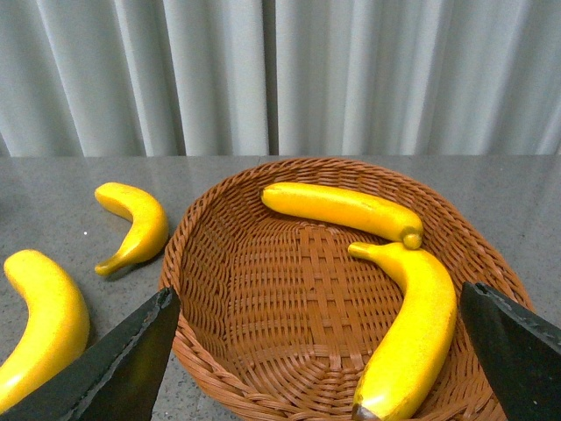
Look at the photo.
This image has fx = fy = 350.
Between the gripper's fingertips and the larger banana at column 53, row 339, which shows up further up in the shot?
The gripper's fingertips.
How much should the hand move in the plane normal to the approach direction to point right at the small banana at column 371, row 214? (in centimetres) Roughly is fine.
Right: 8 cm, down: 11 cm.
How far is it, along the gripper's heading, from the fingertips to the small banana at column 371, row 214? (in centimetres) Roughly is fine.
23 cm.
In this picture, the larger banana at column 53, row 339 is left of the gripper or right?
Left.
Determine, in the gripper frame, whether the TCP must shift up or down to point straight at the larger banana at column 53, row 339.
Down.
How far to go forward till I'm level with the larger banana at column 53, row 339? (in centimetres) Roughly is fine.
8 cm.
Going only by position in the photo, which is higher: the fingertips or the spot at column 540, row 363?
The fingertips.
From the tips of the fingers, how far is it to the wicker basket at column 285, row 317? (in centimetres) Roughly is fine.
20 cm.
